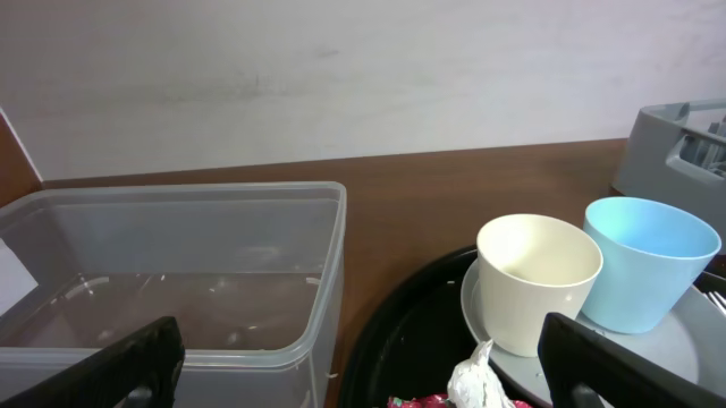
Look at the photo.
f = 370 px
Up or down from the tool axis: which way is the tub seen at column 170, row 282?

down

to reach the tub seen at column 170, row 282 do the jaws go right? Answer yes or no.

No

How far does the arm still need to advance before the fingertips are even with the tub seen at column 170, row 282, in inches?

9.2

